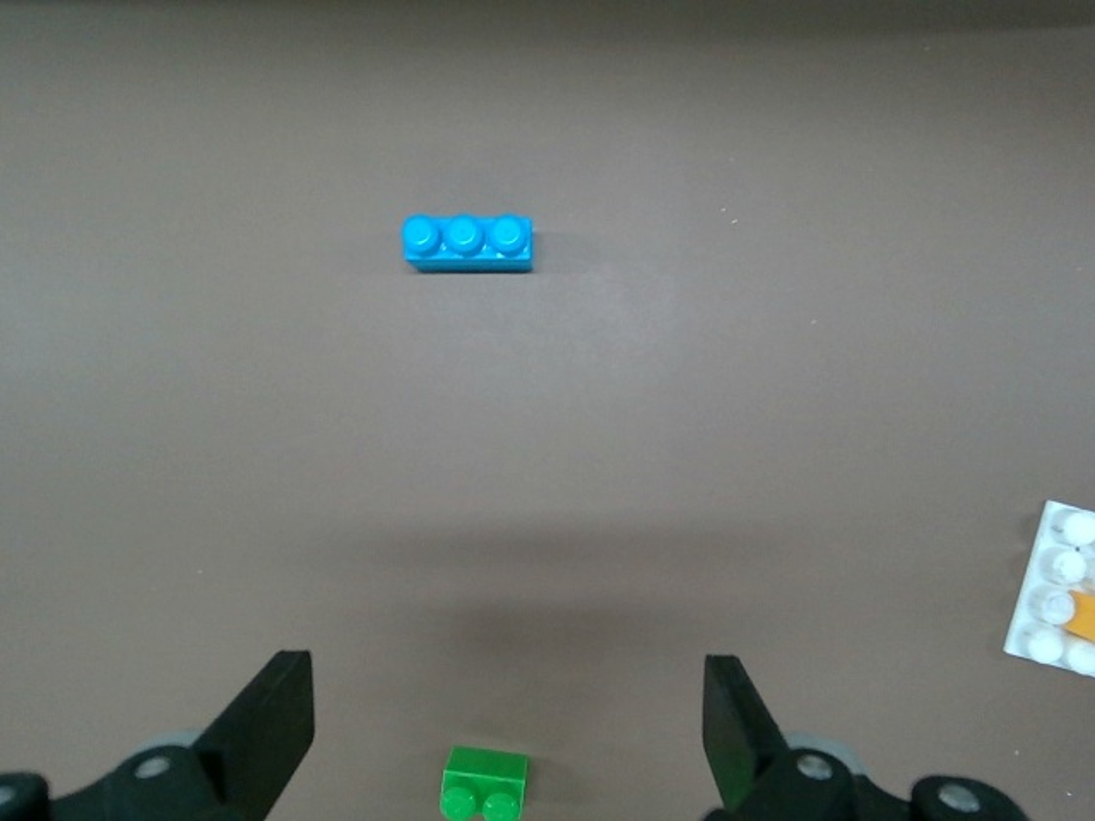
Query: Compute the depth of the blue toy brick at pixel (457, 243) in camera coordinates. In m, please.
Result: Roughly 0.482 m from the viewpoint.
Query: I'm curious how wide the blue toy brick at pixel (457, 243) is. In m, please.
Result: That'd be about 0.043 m.
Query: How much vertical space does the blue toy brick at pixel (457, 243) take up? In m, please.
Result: It stands 0.048 m high.
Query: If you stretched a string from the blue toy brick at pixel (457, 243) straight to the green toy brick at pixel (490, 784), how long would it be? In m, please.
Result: Somewhere around 0.406 m.
